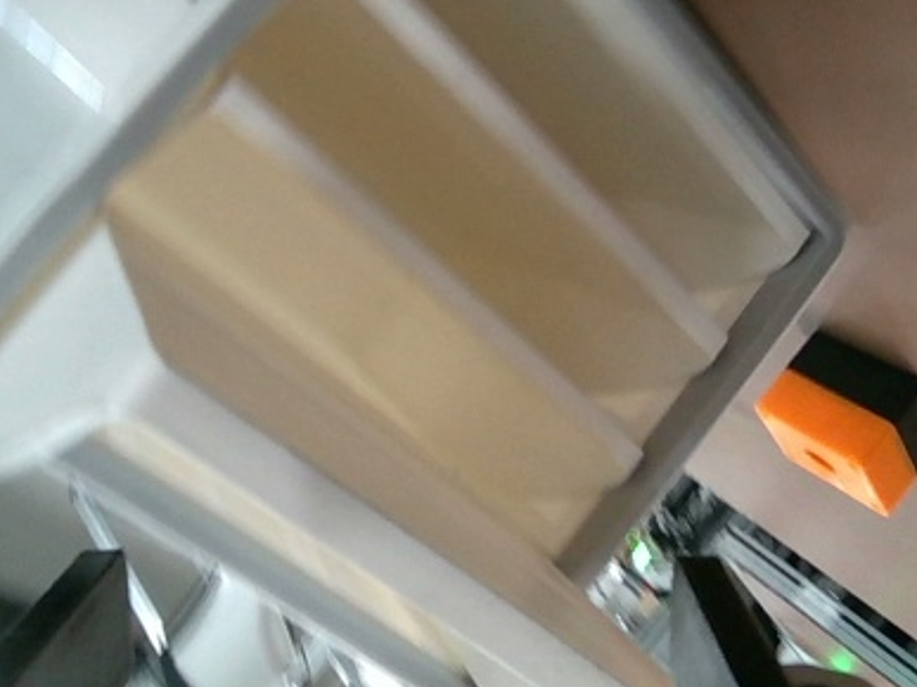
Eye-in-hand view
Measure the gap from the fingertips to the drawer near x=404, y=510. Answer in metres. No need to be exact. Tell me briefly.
Estimated at 0.08 metres.

